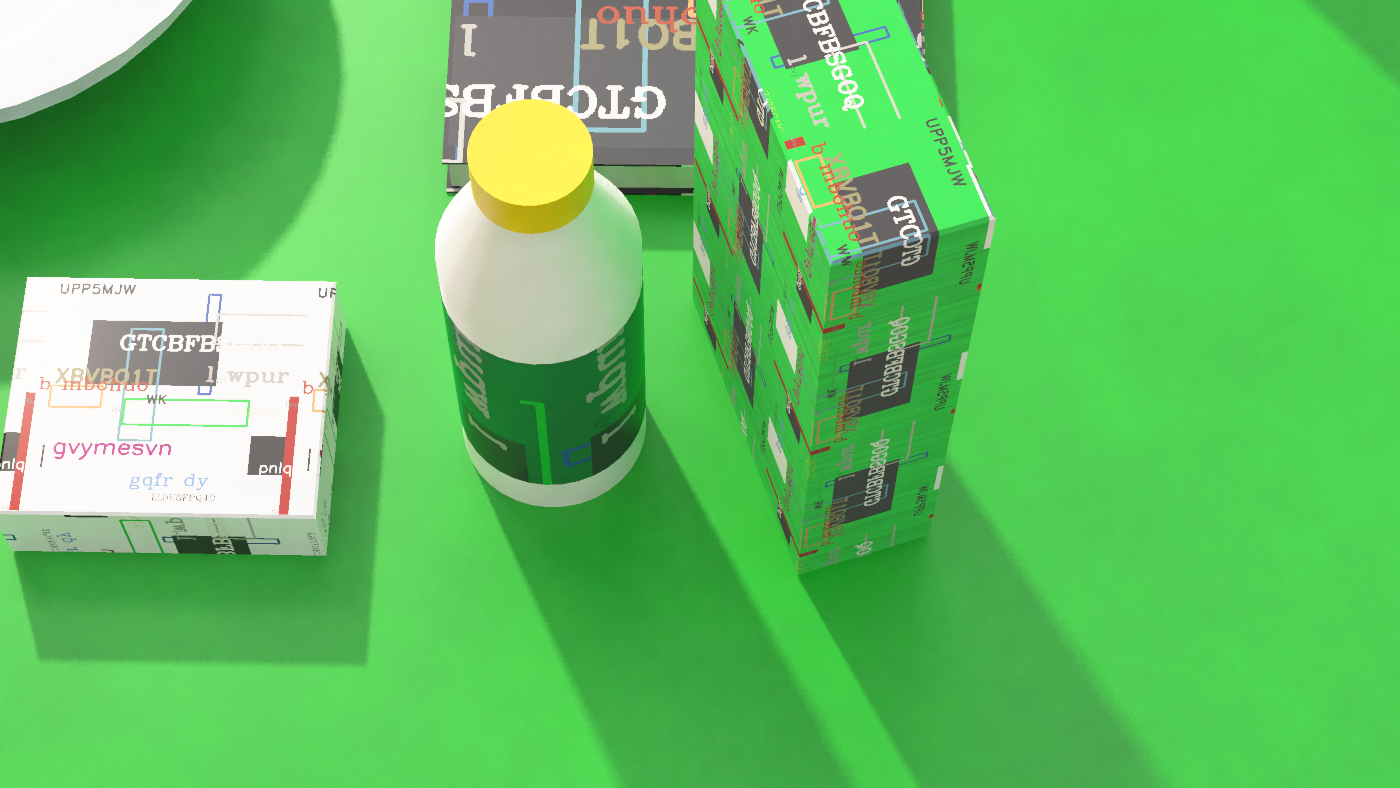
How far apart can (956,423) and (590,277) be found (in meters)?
0.153

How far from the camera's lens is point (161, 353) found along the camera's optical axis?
0.733 metres

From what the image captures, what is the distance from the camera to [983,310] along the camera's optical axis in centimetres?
77.2

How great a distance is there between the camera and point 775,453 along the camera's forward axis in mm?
711

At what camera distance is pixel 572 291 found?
2.117 ft

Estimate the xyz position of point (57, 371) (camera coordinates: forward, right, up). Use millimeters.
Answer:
(730, -179, 6)

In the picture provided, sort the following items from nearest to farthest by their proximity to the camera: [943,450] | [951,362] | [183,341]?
[951,362] → [943,450] → [183,341]

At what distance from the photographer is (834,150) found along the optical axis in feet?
1.938

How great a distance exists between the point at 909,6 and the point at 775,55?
20.7 cm

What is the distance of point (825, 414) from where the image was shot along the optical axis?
2.115 ft

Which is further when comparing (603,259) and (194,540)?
(194,540)

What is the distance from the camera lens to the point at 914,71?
23.65 inches

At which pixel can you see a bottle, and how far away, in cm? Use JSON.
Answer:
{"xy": [544, 309], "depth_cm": 64.6}

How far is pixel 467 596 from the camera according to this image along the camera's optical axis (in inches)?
28.69

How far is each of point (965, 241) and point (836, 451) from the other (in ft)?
0.312

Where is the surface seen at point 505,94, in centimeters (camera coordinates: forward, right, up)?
(78.4, -5.8, 9.0)

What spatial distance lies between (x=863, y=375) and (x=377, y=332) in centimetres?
19.0

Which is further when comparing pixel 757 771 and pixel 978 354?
pixel 978 354
